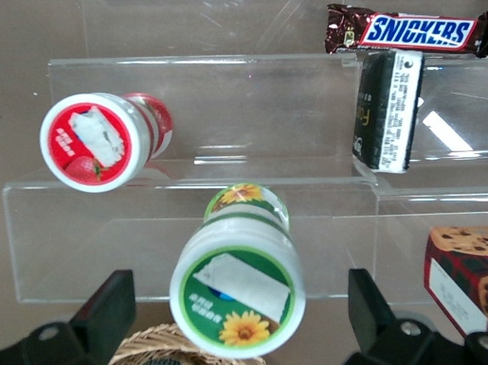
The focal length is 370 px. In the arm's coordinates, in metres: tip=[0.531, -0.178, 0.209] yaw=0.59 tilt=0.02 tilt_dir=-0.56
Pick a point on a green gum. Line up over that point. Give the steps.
Green gum: pixel (240, 284)
Spot straight below the gripper: (243, 273)
Gap right in the picture ≈ -0.001 m
Gap up in the picture ≈ 0.002 m
Picture right, in the arm's axes = (cos(yaw), sin(yaw)) = (cos(0.59), sin(0.59)) = (0.831, 0.556)
Picture up, in the arm's axes = (-sin(yaw), cos(yaw)) = (-0.556, 0.831)
Move = gap right * picture right + gap up * picture up = -0.001 * (0.831, 0.556) + 0.002 * (-0.556, 0.831) = (-0.002, 0.001) m
New position = tip + move = (0.531, -0.178) + (-0.002, 0.001) = (0.529, -0.177) m
Distance to move = sqrt((-0.002)^2 + 0.001^2) = 0.002 m
Lined up before the move (within 0.02 m)? 0.002 < 0.02, so yes
